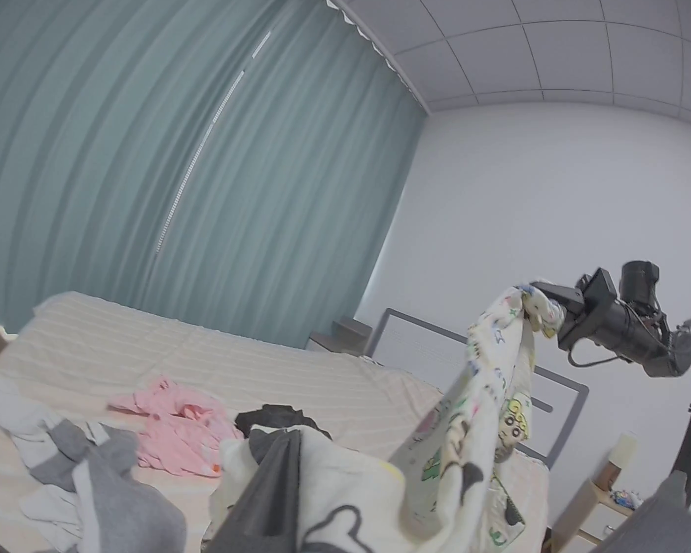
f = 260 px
Q1. Quick one: depth of point (x=309, y=107) (m)? Roughly is fine.
A1. 1.6m

Q2. How far is point (x=333, y=220) from me, looking through this camera (m)? Roughly is fine.
A2. 1.9m

Q3. distance from camera to point (x=299, y=309) (m)? Roughly is fine.
A3. 1.9m

Q4. Which is further into the scene, point (x=162, y=248) or point (x=426, y=364)?
A4. Point (x=426, y=364)

Q5. How far away from the viewer does point (x=373, y=316) sit (m)? Roughly is fine.
A5. 2.2m

